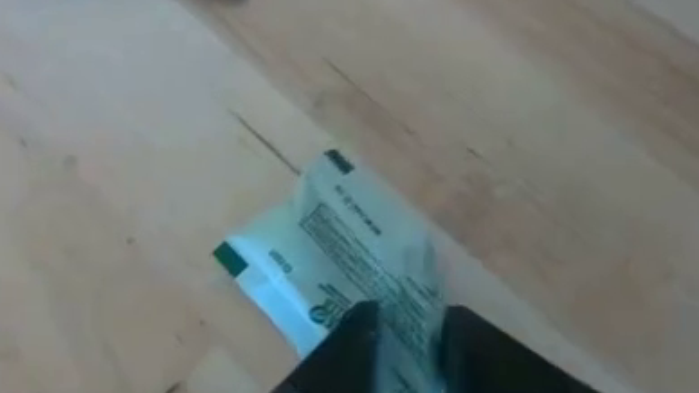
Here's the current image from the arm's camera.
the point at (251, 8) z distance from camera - 0.136 metres
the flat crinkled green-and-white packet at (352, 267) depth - 0.107 metres
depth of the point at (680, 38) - 0.134 metres
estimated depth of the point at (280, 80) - 0.129 metres
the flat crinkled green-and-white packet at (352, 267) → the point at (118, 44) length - 0.075 metres
